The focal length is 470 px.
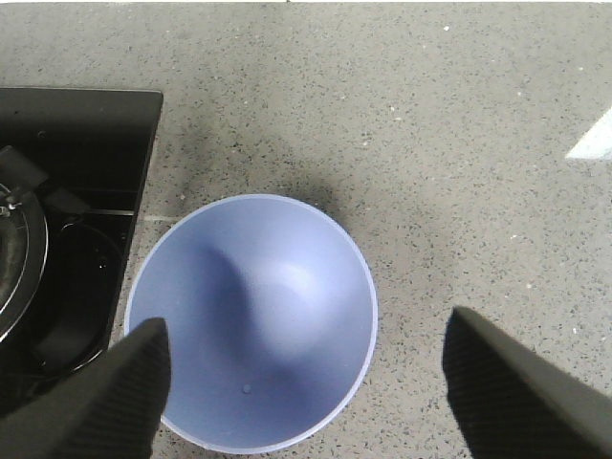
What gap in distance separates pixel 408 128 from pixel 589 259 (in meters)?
0.168

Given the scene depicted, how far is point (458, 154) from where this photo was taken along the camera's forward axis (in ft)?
1.251

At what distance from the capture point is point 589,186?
36.4 centimetres

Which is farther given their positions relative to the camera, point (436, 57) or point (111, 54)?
point (111, 54)

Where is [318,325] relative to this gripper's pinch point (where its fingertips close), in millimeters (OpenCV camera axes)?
(6, 43, 212)

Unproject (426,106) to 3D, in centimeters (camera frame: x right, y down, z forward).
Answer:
(9.9, -9.6, 39.9)

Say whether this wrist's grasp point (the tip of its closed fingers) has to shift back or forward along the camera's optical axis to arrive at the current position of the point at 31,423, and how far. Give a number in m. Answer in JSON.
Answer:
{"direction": "back", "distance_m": 0.046}

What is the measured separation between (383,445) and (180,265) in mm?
178

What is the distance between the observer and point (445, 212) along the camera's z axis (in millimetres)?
364

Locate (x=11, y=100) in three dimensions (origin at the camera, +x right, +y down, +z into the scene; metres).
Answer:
(-0.270, -0.108, 0.428)

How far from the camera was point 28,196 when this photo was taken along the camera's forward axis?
1.245ft

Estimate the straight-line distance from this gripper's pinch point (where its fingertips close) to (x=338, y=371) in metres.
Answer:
0.179

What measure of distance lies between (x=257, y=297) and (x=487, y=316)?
6.48 inches

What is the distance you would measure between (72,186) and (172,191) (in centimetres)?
8.4

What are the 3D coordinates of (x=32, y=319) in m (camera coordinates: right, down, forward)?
(-0.209, 0.075, 0.355)

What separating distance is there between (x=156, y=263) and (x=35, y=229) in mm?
143

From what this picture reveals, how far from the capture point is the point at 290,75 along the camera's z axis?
42.2 cm

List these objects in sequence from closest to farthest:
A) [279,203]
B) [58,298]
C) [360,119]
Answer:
[279,203], [58,298], [360,119]

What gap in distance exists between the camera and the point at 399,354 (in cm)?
32.9

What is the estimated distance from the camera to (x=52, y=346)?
13.65 inches

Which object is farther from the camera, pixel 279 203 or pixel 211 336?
pixel 211 336

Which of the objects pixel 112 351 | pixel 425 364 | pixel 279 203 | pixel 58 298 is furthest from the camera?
pixel 58 298

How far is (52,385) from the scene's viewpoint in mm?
337

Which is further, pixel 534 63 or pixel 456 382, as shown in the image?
pixel 534 63

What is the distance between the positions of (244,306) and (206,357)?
4.3 cm

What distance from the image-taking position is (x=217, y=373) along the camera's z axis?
31.5cm

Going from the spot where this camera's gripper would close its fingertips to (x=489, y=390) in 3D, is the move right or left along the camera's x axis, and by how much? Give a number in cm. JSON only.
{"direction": "right", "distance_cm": 3.4}
